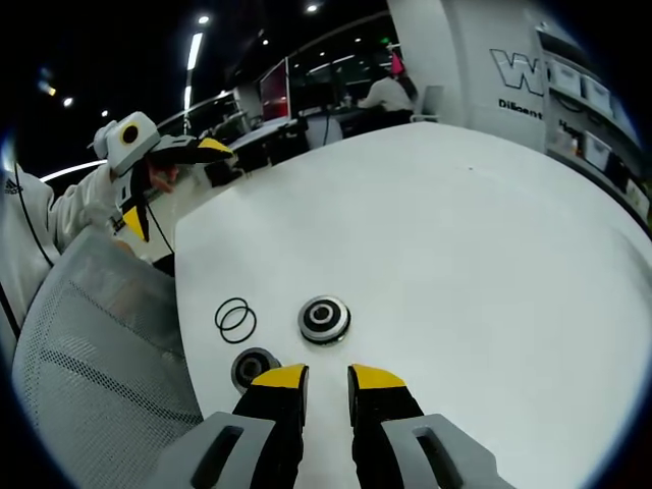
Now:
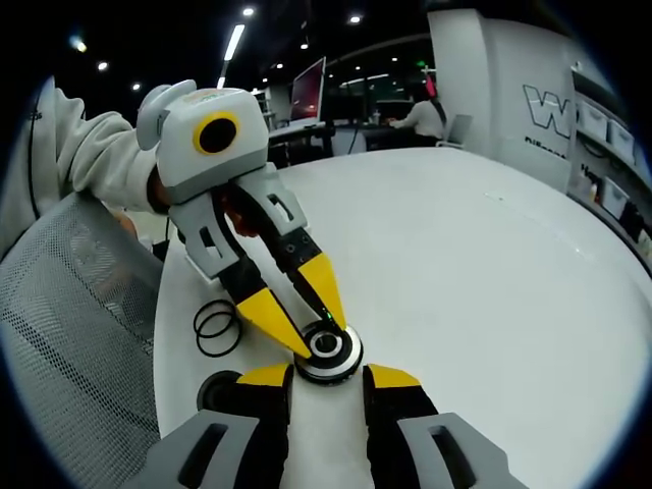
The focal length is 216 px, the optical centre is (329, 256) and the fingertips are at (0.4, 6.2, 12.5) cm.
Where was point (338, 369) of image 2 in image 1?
[331, 330]
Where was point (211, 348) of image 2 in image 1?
[233, 337]
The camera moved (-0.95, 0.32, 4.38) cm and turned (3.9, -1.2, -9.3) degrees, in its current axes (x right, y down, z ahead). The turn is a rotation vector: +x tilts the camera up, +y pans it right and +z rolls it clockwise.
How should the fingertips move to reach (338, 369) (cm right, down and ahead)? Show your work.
In image 1: (331, 330)
Lens distortion: too large to triangulate
Depth ≈ 11.0 cm
Right of the camera ≈ 0.5 cm
Down from the camera ≈ 6.4 cm
From the fingertips = (right, down, depth) − fingertips = (0.5, 6.4, 11.0) − (0.4, 6.2, 12.5) = (0.1, 0.2, -1.5) cm
Between the fingers? yes
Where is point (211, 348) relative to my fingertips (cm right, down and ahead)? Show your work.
In image 1: (233, 337)
Lens distortion: too large to triangulate
Depth ≈ 14.2 cm
Right of the camera ≈ -9.4 cm
Down from the camera ≈ 7.3 cm
From the fingertips = (right, down, depth) − fingertips = (-9.4, 7.3, 14.2) − (0.4, 6.2, 12.5) = (-9.8, 1.1, 1.7) cm
Between the fingers? no
